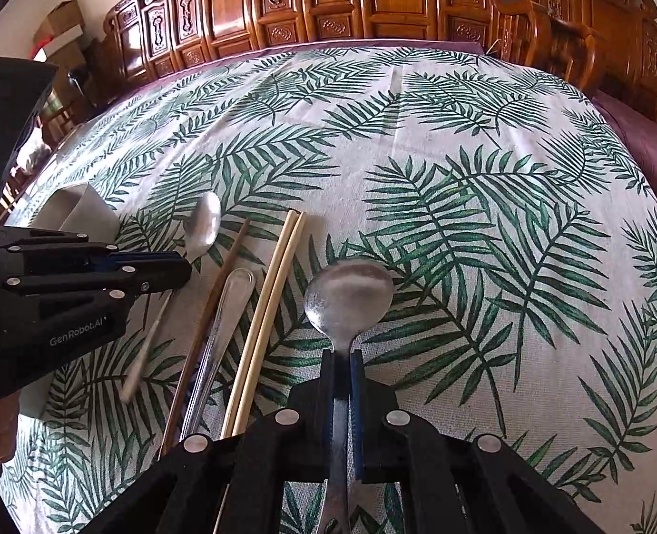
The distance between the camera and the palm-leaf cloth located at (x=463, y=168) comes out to 18.8cm.
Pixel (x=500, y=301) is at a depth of 13.1cm.
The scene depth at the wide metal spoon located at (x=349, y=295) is 13.6cm.
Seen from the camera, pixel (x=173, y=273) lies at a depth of 15.3cm.
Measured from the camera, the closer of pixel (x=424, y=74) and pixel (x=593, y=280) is pixel (x=593, y=280).
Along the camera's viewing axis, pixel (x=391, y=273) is 14.9cm out.
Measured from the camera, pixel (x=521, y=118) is 22.7cm away.
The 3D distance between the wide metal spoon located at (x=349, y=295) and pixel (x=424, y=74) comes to 32.7cm.
